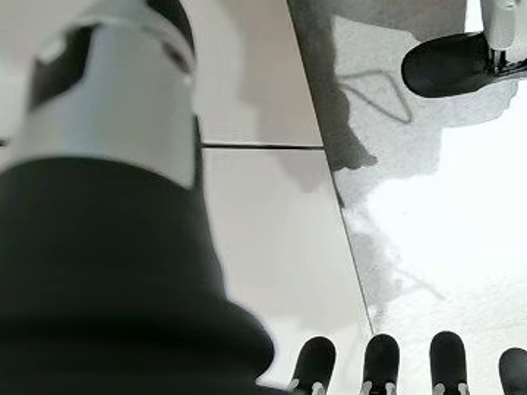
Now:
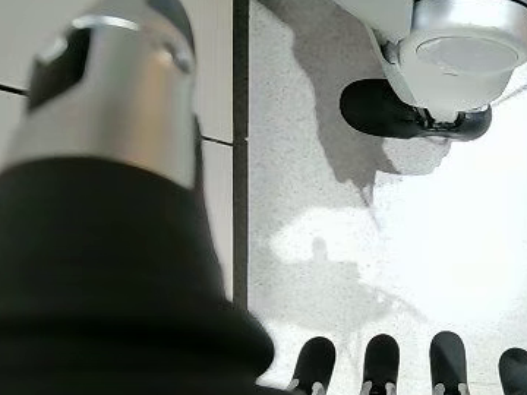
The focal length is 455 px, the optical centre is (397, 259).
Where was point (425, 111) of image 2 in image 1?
[501, 55]
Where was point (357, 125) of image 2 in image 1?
[422, 90]
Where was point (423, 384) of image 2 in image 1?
out of view
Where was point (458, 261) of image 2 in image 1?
out of view
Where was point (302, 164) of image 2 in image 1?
[377, 147]
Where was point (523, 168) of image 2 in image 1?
out of view
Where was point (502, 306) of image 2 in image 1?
out of view
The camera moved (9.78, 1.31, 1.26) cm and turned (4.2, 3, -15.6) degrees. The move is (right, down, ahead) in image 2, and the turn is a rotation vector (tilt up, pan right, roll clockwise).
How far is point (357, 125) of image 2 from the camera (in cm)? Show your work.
Match in image 1: (422, 90)
Lens distortion: small
Without the rotation = (422, 90) rotated by (-4.2, -3, 15.6) degrees = (437, 137)
Disparity in x = 437 − 357 = 80 px
Pixels from centre = 437 − 397 = 40 px
Depth = (focal length × move right − pixels from centre × move ahead) / disparity = (455 × 9.78 − 40 × 1.26) / 80 = (4449.9 − 50.4) / 80 = 4399.5 / 80 = 55.0 cm
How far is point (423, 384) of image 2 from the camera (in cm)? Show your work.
Match in image 1: out of view, so can't triangulate
Depth by eye ≈ 60.8 cm
